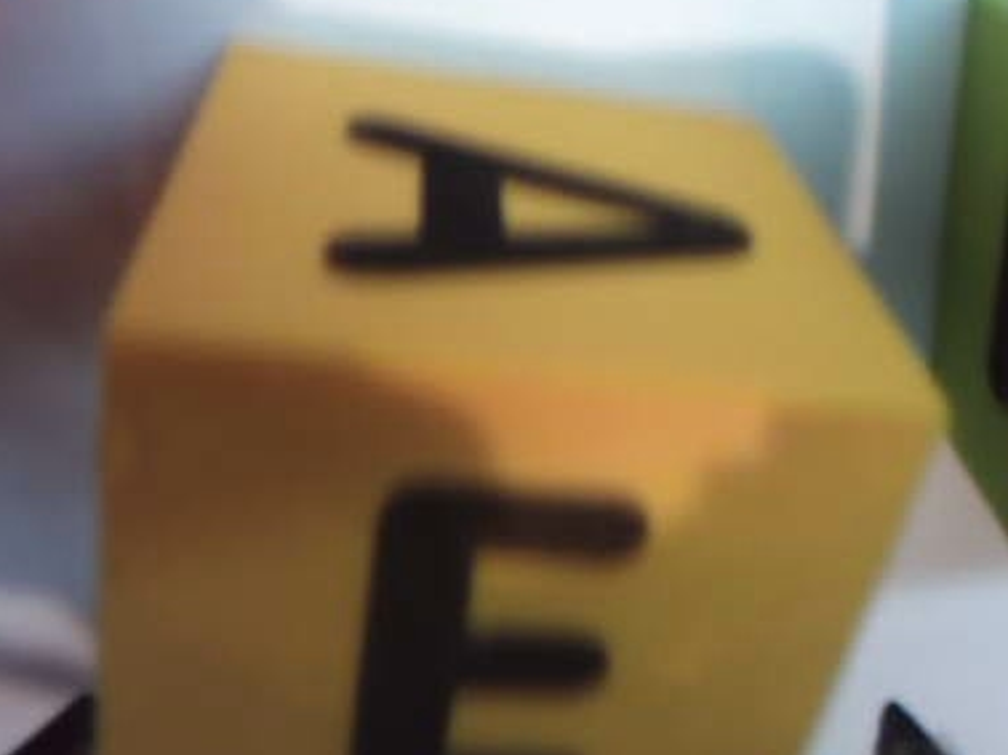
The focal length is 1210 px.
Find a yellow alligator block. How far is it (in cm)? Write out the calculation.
Pixel: (505, 473)
Endpoints: (99, 470), (923, 476)
Apparent size = √((923 - 99)² + (476 - 470)²) = 824 px
Real size ≈ 5.0 cm
Distance = focal length × real size / apparent size = 1210 × 5.0 / 824 = 7.3 cm
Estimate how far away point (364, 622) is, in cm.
7.8
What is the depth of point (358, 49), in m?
0.11
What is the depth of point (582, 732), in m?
0.09
